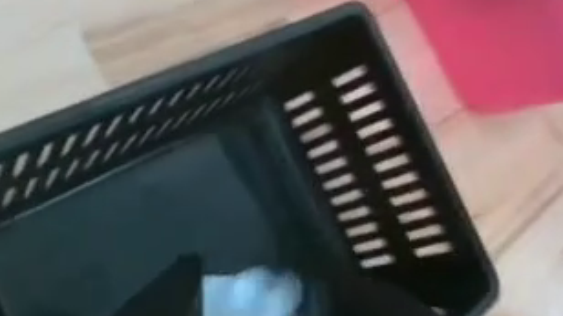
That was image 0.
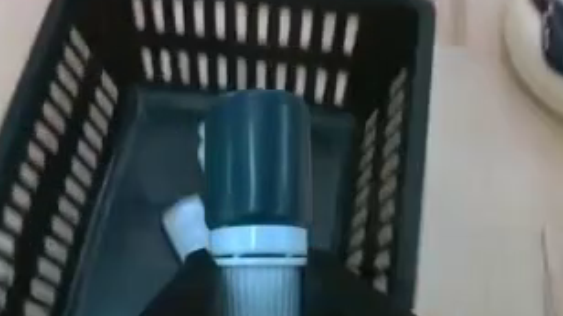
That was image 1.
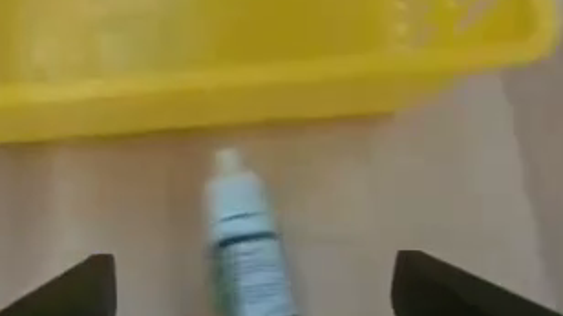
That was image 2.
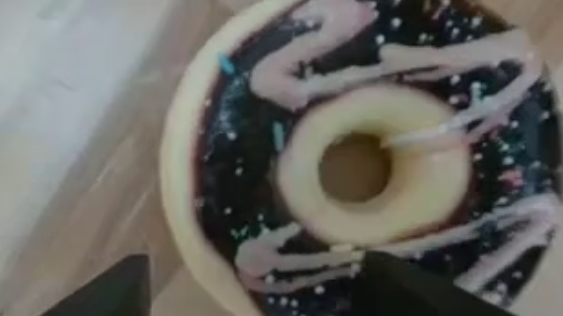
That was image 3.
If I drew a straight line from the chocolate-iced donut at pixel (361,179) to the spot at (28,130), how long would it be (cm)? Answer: Approx. 7.5cm
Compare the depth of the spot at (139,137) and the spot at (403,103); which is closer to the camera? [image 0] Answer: The spot at (139,137)
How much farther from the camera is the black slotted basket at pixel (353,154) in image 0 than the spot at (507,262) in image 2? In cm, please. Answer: 5.9cm
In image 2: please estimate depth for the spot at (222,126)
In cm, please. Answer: Approx. 17.2cm
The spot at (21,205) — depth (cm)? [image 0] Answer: Approx. 16.5cm
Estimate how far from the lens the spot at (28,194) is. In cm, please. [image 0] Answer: Approx. 16.0cm
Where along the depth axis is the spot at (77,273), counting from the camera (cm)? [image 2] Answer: Approx. 9.1cm
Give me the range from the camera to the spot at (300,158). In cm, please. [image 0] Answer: Approx. 23.7cm
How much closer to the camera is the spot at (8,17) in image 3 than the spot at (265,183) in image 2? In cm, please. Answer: 3.9cm
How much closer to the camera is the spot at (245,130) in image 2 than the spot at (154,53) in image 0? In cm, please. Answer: 4.4cm
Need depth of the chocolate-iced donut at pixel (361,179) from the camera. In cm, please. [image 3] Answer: Approx. 12.3cm
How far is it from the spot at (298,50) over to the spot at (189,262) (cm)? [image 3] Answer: Approx. 4.5cm
